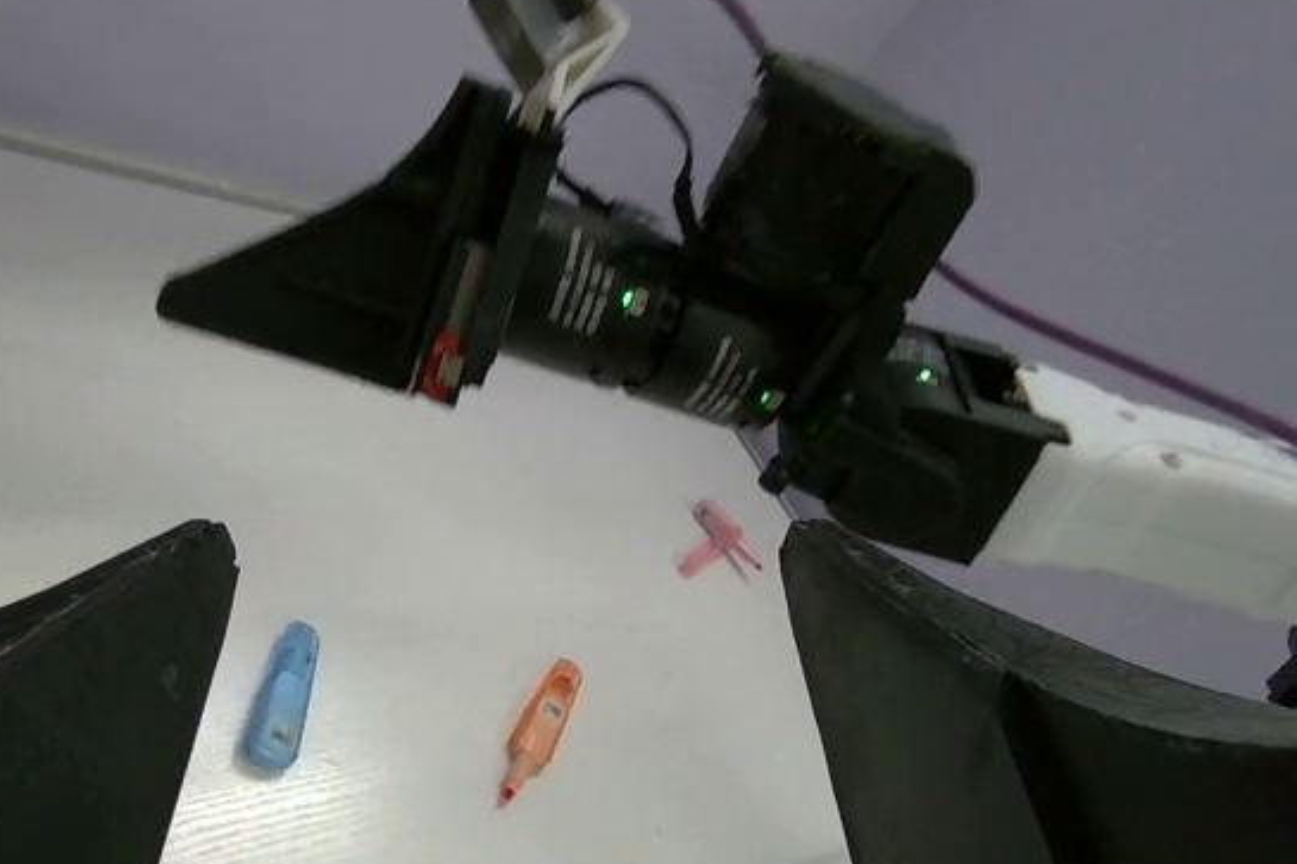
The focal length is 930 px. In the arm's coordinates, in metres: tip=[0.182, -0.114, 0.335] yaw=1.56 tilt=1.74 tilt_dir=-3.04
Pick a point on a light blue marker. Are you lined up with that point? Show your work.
Light blue marker: pixel (274, 734)
Spot straight below the gripper: below the image
Gap right in the image: about 0.052 m
Gap up in the image: about 0.155 m
Image right, in the arm's axes = (cos(yaw), sin(yaw)) = (cos(1.56), sin(1.56)) = (0.011, 1.000)
Image up, in the arm's axes = (-sin(yaw), cos(yaw)) = (-1.000, 0.011)
Move = gap right * image right + gap up * image up = 0.052 * (0.011, 1.000) + 0.155 * (-1.000, 0.011) = (-0.154, 0.054) m
Target = tip + move = (0.182, -0.114) + (-0.154, 0.054) = (0.028, -0.060) m
Distance to move = sqrt((-0.154)^2 + 0.054^2) = 0.163 m
Lined up (within 0.02 m)? 0.163 >= 0.02, so no
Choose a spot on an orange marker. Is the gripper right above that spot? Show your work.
Orange marker: pixel (539, 731)
Spot straight below the gripper: below the image
Gap right in the image: about 0.207 m
Gap up in the image: about 0.210 m
Image right, in the arm's axes = (cos(yaw), sin(yaw)) = (cos(1.56), sin(1.56)) = (0.011, 1.000)
Image up, in the arm's axes = (-sin(yaw), cos(yaw)) = (-1.000, 0.011)
Move = gap right * image right + gap up * image up = 0.207 * (0.011, 1.000) + 0.210 * (-1.000, 0.011) = (-0.208, 0.209) m
Target = tip + move = (0.182, -0.114) + (-0.208, 0.209) = (-0.026, 0.095) m
Distance to move = sqrt((-0.208)^2 + 0.209^2) = 0.295 m
Lined up (within 0.02 m)? 0.295 >= 0.02, so no
